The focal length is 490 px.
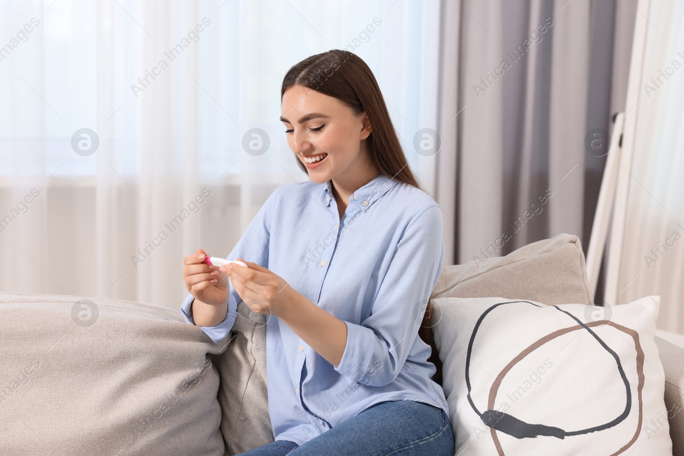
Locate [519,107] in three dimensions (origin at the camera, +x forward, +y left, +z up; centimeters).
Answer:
(226, -82, 56)

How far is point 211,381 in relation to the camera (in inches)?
42.7

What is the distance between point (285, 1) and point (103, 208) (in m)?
1.12

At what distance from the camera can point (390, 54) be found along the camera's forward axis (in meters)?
2.10

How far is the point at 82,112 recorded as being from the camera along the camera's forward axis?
1.96 meters

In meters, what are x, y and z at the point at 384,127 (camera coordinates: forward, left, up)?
(1.10, -0.09, 0.22)

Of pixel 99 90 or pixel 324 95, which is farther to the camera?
pixel 99 90

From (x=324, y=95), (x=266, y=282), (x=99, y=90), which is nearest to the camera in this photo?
(x=266, y=282)

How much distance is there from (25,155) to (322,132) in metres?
1.49

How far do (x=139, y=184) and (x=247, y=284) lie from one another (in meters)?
1.37

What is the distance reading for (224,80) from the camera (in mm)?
2027

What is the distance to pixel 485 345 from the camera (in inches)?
40.4

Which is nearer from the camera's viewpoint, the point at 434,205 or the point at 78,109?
the point at 434,205

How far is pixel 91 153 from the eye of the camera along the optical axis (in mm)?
1974

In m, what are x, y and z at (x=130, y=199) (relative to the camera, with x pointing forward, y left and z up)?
(2.03, 0.87, 0.12)

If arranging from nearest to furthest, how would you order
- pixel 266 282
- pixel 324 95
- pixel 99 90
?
pixel 266 282 → pixel 324 95 → pixel 99 90

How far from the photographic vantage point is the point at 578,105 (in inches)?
85.5

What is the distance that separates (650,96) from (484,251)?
892 mm

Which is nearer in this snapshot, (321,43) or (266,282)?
(266,282)

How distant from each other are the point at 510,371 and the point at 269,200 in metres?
0.66

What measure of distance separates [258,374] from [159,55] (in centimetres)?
142

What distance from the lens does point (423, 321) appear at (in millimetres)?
1168

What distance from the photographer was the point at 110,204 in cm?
199
